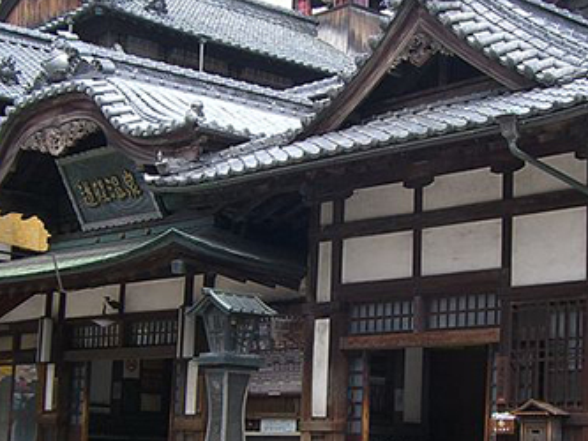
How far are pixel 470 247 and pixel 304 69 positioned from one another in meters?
18.6

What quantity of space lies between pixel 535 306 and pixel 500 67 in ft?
9.58

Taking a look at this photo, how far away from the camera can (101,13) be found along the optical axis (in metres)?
29.6

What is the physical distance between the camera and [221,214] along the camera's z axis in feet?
60.7

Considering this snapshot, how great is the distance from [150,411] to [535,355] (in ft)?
37.2

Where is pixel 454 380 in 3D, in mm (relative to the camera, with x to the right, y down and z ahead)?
(2597, 2581, 19550)

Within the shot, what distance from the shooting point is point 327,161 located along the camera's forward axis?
15.1m

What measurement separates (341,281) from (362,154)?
2.64 m

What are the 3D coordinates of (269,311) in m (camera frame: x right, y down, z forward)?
(-0.32, 1.19, 15.98)

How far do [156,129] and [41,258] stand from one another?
17.9ft

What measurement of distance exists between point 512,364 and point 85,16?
18.7 m

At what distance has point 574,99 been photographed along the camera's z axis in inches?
484

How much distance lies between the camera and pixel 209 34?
102 feet

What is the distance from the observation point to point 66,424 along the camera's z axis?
22.5m

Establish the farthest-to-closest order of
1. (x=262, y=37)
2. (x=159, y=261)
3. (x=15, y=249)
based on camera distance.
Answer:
(x=262, y=37) > (x=15, y=249) > (x=159, y=261)

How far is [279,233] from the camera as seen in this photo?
1888 centimetres

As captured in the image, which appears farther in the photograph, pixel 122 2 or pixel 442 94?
pixel 122 2

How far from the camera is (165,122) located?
59.1ft

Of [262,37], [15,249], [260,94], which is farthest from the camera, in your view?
[262,37]

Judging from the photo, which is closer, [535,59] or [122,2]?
[535,59]

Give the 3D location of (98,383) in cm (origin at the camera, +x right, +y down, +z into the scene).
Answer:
(-373, 312, 2334)

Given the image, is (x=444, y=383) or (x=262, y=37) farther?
(x=262, y=37)

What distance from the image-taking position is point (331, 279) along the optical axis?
1688 cm
